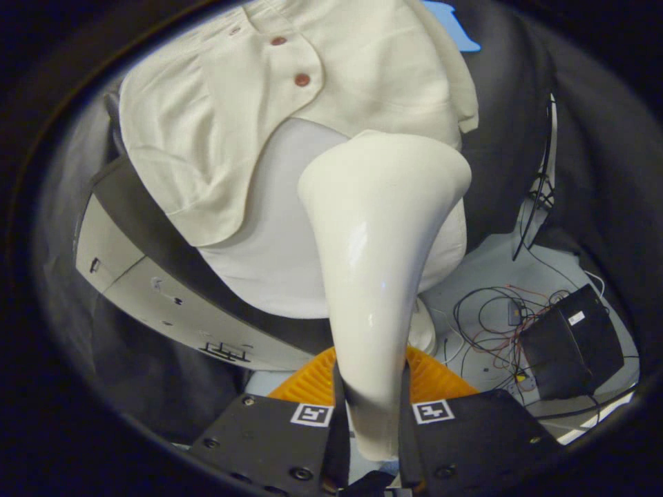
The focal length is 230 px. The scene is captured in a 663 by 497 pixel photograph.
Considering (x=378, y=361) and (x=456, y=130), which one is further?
(x=456, y=130)

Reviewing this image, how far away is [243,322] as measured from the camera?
41.3cm

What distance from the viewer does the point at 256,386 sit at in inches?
36.62

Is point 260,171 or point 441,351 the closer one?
point 260,171

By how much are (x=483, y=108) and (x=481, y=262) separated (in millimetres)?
807

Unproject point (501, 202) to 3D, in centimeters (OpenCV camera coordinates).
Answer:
(65.9, -22.4, 69.8)

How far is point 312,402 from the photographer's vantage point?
0.249ft

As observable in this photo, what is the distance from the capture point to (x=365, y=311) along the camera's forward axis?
3.74 inches

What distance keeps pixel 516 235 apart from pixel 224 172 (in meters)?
1.26

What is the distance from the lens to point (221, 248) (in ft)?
0.87

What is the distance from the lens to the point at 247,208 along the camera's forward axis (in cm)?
22.9

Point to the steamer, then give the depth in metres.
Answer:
[380, 275], 0.094 metres

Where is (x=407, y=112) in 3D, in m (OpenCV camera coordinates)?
(0.063, -0.147, 0.166)

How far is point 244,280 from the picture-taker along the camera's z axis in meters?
0.30

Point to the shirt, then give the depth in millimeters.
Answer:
(217, 138), 179 millimeters

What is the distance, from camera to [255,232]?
0.25 m

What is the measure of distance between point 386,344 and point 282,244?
0.19 m

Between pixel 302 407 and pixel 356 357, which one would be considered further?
pixel 356 357

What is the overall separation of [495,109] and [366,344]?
0.72 m
